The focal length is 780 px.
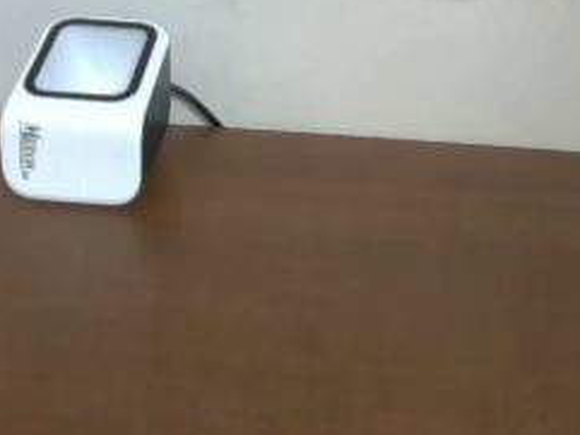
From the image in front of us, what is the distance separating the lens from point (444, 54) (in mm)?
597

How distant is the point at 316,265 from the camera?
458mm

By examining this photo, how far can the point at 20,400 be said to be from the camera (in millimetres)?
352

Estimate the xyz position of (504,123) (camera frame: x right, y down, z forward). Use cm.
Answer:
(17.3, -7.5, 62.0)

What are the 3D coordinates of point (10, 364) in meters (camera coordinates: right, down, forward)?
(-0.131, 0.069, 0.374)

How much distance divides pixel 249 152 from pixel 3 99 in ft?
0.694

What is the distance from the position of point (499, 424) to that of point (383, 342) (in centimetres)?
7.5

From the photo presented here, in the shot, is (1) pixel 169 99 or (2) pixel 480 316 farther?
(1) pixel 169 99

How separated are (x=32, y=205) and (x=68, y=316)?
0.130m

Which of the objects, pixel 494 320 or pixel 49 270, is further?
pixel 49 270

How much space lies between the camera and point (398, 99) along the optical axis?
61.7 cm

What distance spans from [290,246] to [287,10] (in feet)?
0.681

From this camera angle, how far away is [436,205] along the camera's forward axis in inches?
20.94

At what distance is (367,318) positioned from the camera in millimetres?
413

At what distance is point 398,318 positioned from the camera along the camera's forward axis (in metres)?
0.413

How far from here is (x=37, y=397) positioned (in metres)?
0.354

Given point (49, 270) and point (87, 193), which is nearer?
point (49, 270)

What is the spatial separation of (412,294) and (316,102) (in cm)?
23.7

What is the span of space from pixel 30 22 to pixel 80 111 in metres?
0.162

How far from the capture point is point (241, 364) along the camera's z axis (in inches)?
14.87

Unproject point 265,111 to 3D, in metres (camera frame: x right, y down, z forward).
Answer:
(-0.018, -0.085, 0.632)

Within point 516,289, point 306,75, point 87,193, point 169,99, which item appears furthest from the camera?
point 306,75

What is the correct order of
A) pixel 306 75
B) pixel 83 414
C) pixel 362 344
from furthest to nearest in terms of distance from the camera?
1. pixel 306 75
2. pixel 362 344
3. pixel 83 414
